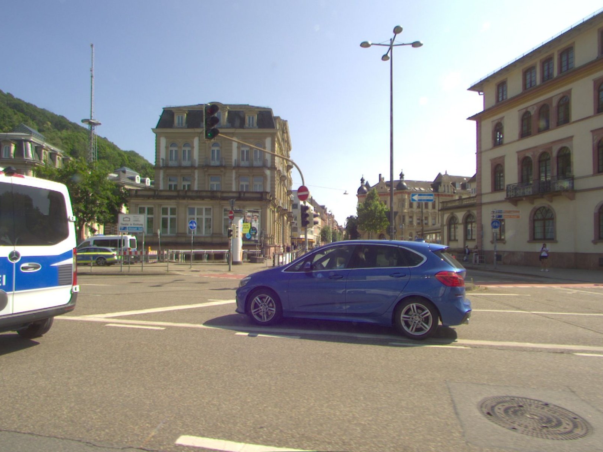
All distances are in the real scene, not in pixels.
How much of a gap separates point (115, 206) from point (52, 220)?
1629 inches

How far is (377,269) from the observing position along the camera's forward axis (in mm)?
6019

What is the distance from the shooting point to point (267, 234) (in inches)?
1599

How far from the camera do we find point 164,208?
46.3m

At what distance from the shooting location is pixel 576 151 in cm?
2512

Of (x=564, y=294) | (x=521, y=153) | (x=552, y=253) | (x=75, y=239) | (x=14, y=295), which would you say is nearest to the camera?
(x=14, y=295)

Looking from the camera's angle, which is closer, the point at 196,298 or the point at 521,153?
the point at 196,298

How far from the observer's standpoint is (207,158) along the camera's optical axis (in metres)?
46.5

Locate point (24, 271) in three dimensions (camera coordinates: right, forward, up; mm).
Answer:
(-3532, 4762, -563)

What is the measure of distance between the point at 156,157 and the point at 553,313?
152ft

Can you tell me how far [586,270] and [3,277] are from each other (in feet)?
97.0

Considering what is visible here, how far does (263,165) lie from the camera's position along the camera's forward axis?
1837 inches

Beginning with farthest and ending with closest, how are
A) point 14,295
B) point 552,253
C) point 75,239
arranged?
point 552,253
point 75,239
point 14,295

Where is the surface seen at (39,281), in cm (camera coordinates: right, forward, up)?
(-346, 492, -70)

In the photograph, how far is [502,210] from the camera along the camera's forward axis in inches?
1019

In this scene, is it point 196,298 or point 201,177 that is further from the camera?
point 201,177

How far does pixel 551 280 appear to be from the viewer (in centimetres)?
1854

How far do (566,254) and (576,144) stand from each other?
725cm

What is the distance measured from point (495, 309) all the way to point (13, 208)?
31.5 feet

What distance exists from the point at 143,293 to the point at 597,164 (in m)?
27.7

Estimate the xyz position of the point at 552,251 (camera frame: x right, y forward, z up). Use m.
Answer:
(18.10, 26.40, -1.73)

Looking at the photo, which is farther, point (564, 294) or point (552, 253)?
point (552, 253)

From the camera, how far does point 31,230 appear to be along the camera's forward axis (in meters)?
4.86
